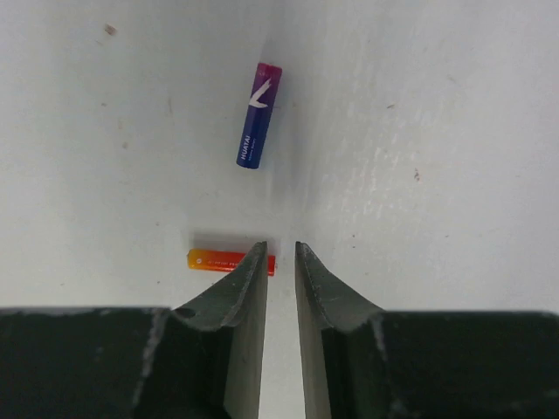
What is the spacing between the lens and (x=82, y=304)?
0.632 ft

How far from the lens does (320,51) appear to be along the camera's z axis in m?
0.14

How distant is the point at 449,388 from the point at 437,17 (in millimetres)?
141

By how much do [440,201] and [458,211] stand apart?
0.40 inches

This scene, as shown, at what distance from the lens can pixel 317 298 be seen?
8.6 cm

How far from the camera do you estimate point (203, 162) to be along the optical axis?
157 millimetres

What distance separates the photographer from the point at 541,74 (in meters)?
0.14

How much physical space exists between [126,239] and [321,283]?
12.0 centimetres

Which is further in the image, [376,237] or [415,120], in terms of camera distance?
[376,237]

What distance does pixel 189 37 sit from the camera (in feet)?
0.45

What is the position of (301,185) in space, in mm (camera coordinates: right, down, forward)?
(8, -12, 158)

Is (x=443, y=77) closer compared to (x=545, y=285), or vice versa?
(x=443, y=77)

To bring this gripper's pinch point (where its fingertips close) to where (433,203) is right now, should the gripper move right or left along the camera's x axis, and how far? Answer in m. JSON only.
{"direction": "right", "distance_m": 0.071}

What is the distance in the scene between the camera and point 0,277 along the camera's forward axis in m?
0.19

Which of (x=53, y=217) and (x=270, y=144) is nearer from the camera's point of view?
(x=270, y=144)

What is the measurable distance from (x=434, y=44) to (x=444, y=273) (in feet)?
0.35

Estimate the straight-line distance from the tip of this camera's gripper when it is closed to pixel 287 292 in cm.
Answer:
4.1

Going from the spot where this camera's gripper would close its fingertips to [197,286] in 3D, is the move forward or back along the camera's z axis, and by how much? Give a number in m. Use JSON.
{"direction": "forward", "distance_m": 0.034}

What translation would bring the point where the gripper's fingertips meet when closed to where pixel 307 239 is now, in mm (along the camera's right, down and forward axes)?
(13, -3, 19)

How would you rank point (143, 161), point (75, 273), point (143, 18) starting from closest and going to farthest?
point (143, 18) < point (143, 161) < point (75, 273)

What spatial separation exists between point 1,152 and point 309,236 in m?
0.15

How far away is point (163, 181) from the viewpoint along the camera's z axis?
16.2 cm

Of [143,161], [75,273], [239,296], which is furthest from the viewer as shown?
[75,273]

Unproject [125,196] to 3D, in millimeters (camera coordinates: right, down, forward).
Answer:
(-77, -7, 166)

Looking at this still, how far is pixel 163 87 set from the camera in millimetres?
146

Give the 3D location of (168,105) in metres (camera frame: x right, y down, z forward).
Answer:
(-0.050, -0.047, 0.148)

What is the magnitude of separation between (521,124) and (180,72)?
14.5 centimetres
